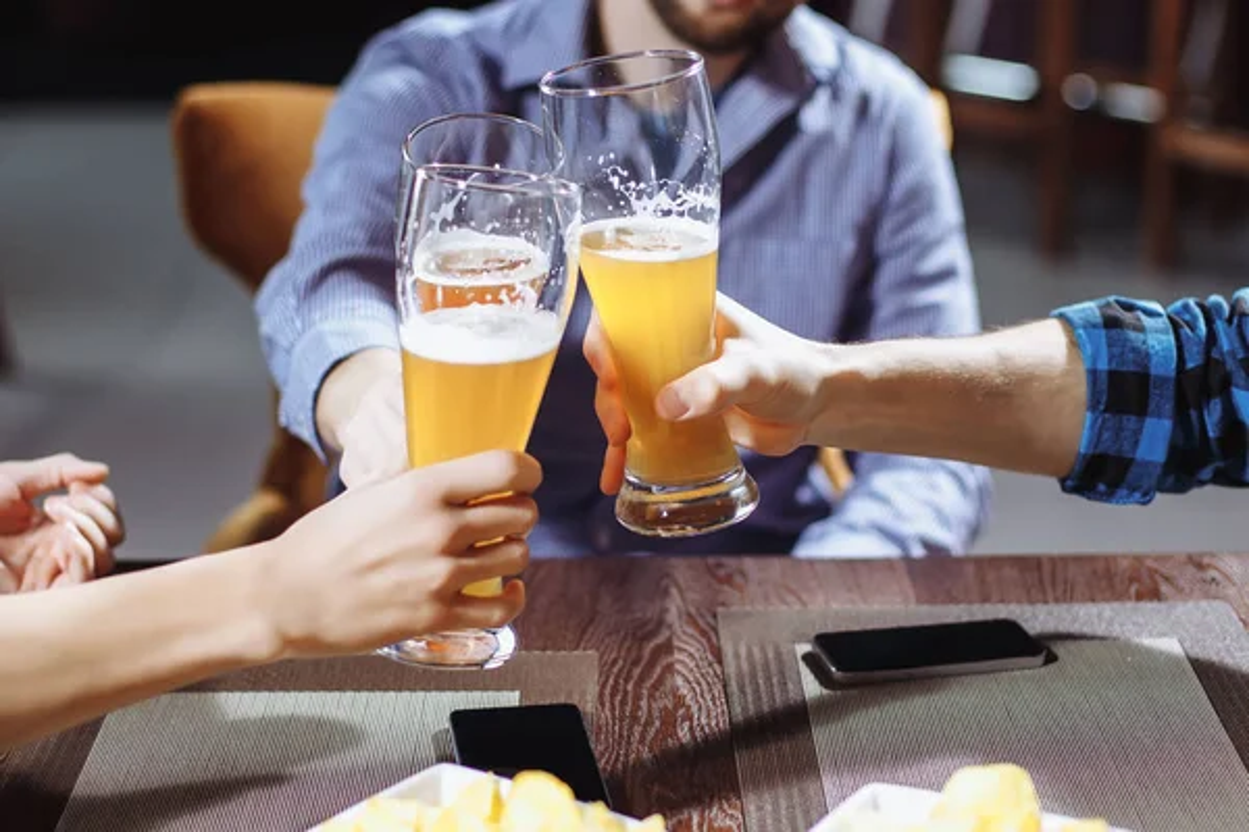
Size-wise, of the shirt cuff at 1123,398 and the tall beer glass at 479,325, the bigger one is the tall beer glass.
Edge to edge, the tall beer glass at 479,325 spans 0.08 meters.
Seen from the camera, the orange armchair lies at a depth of 2.12 meters.
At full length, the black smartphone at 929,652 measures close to 0.13 meters.
